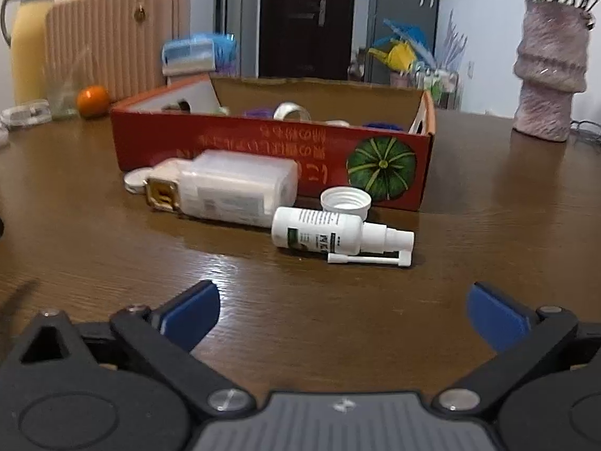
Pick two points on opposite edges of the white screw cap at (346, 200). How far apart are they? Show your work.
True size ~ 4.3 cm
Edges: (320, 194), (370, 207)
Apparent size = sqrt((370 - 320)**2 + (207 - 194)**2) = 52 px
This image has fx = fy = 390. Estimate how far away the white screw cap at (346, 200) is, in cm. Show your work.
Distance from the camera = focal length * true size / apparent size = 390 * 4.3 / 52 = 32.2 cm
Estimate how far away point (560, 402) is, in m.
0.051
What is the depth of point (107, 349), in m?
0.075
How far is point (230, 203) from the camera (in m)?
0.285
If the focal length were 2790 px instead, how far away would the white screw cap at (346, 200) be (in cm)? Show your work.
Distance from the camera = focal length * true size / apparent size = 2790 * 4.3 / 52 = 230.7 cm
